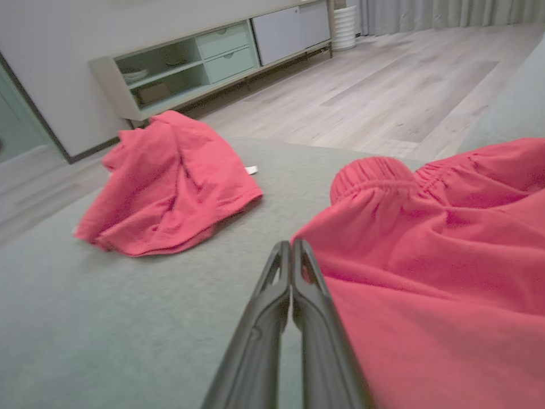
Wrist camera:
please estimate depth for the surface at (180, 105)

The camera is 1956 millimeters from the surface at (180, 105).

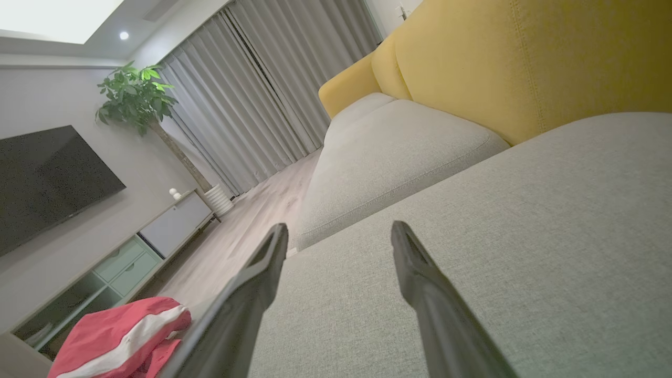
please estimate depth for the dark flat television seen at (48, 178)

The camera is 1927 millimeters from the dark flat television seen at (48, 178).

